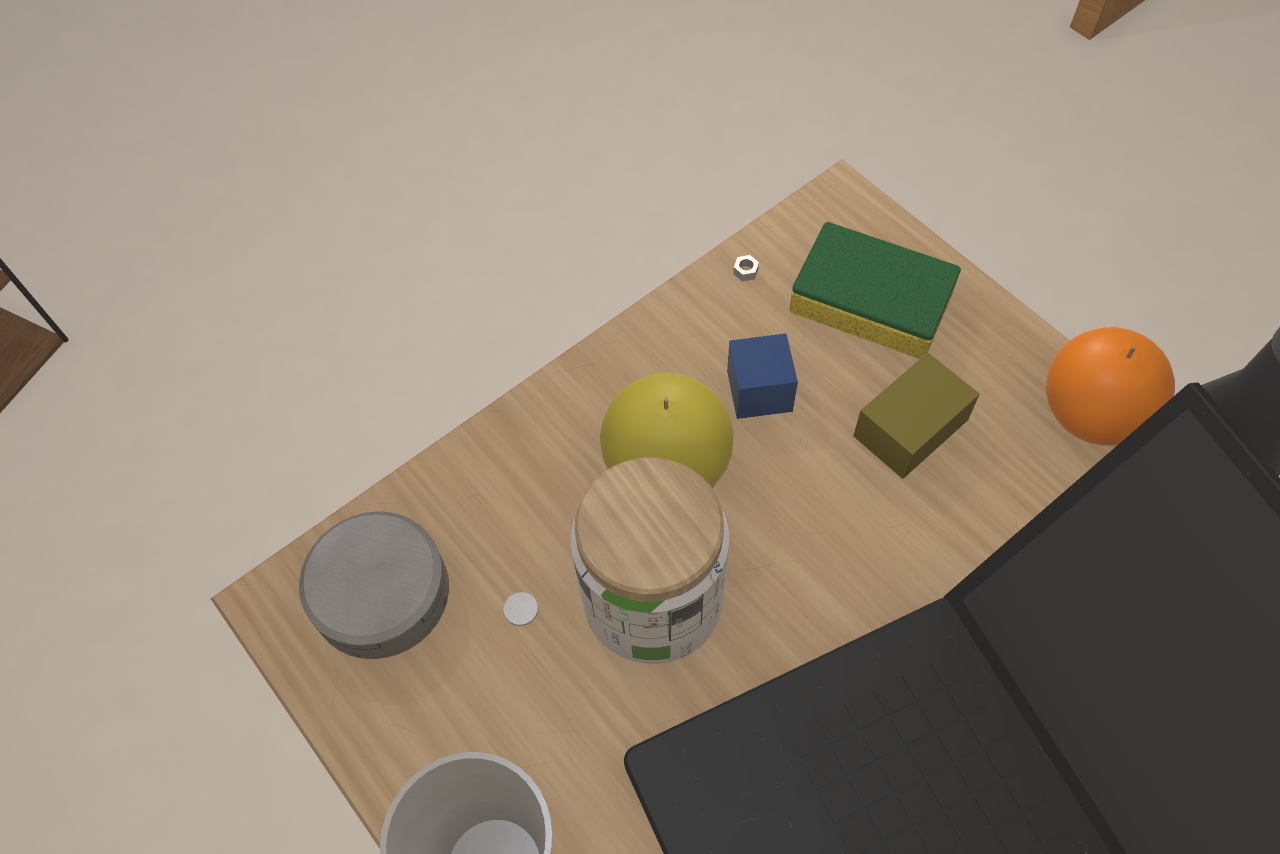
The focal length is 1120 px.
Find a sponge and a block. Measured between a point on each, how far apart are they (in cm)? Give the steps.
Sponge: pixel (874, 289), depth ≈ 76.3 cm
Block: pixel (761, 376), depth ≈ 72.2 cm
Offset in the image plane ≈ 10.2 cm
Depth offset = 76.3 - 72.2 = 4.1 cm
Total distance = sqrt(offset in the image plane^2 + depth offset^2) = sqrt(10.2^2 + 4.1^2) = 11.0 cm
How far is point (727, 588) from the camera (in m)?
0.692
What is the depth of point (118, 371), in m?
1.903
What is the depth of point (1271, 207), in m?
2.002
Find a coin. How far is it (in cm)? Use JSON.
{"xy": [520, 609], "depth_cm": 68.7}
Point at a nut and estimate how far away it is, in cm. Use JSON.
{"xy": [748, 263], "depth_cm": 81.0}
